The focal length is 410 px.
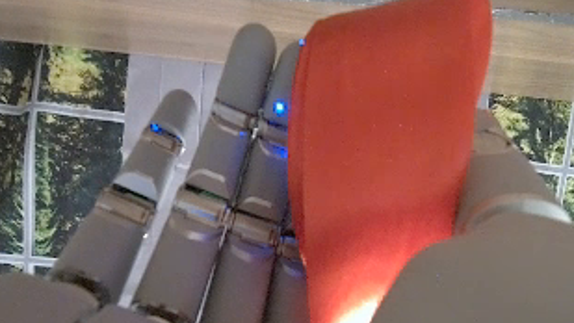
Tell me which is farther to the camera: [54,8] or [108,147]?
[108,147]

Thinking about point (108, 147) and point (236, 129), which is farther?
point (108, 147)

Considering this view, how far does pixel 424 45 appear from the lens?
4.03 inches

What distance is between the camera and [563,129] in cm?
56.3

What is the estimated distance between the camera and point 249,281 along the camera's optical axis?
0.105 m

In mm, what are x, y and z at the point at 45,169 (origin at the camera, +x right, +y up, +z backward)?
(-339, -14, -587)

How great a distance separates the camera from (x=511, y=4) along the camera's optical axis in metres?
0.293

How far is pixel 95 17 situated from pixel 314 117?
1.329 ft

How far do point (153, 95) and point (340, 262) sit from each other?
537mm

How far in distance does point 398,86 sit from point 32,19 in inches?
19.38

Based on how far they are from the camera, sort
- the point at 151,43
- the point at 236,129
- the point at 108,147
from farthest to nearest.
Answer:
1. the point at 108,147
2. the point at 151,43
3. the point at 236,129

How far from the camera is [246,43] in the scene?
0.449 feet

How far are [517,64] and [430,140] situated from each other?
1.283 ft

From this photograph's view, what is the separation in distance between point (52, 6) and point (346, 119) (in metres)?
0.411

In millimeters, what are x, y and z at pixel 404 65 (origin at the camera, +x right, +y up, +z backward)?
(28, 20, -102)

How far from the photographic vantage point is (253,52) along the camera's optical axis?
136 mm

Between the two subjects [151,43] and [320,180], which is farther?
[151,43]

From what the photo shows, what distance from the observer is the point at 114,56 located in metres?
0.595

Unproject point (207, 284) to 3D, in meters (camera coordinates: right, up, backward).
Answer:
(-0.020, -0.029, -0.102)

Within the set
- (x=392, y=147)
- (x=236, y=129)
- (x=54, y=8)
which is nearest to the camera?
(x=392, y=147)

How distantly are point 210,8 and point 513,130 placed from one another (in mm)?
422

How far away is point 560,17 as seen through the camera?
0.304m

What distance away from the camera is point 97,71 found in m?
0.595
